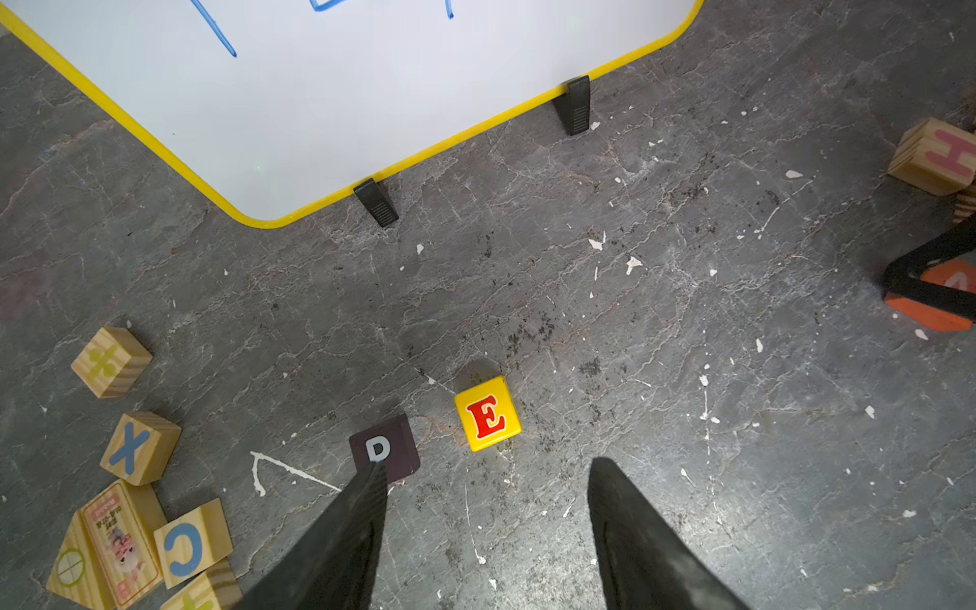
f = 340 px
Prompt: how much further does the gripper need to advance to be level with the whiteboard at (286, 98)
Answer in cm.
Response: 12.4 cm.

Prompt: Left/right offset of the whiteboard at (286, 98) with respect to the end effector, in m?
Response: Left 0.097 m.

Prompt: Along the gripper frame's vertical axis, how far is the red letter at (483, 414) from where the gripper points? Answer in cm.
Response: Down 4.9 cm.

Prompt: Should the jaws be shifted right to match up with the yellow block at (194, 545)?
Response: No.

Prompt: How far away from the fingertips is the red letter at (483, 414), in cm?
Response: 8.8 cm.

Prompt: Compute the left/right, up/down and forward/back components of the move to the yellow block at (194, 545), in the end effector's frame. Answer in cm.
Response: Left 16.1 cm, down 11.4 cm and forward 4.6 cm.

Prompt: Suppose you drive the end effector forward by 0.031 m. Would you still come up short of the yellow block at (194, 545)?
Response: Yes.

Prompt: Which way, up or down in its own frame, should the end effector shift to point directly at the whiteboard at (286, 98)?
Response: Up.

